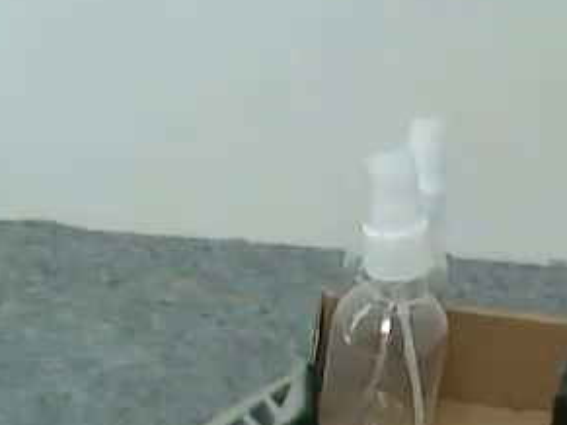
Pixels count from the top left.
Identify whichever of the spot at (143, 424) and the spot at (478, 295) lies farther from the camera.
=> The spot at (478, 295)
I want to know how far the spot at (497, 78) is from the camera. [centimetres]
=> 57.2 cm
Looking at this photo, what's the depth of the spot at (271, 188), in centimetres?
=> 63.3 cm
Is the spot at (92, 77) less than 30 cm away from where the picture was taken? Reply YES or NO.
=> NO
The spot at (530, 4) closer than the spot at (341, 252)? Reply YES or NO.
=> YES
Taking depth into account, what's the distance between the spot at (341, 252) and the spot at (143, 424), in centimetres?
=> 21.5 cm
